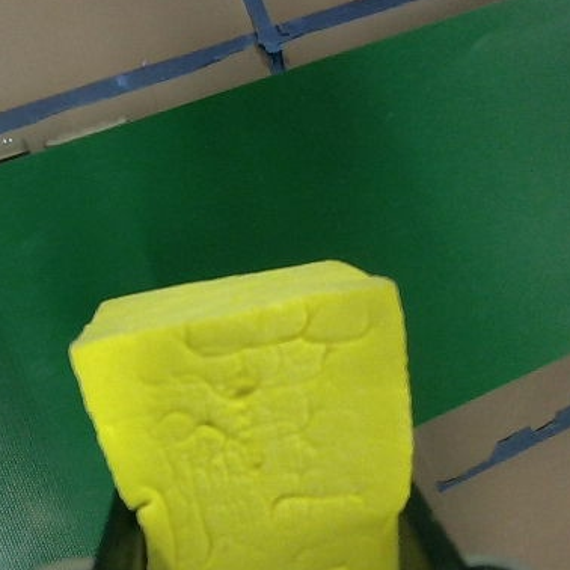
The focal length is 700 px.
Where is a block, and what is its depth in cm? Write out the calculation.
Pixel: (251, 450)
Endpoints: (112, 474), (412, 416)
Span in pixels = sqrt((412 - 112)^2 + (474 - 416)^2) = 306 px
Actual span ≈ 5.9 cm
Distance = focal length * actual span / span in pixels = 700 * 5.9 / 306 = 13.5 cm
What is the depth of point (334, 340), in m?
0.131
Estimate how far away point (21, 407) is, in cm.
23.7
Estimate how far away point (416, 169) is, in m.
0.273
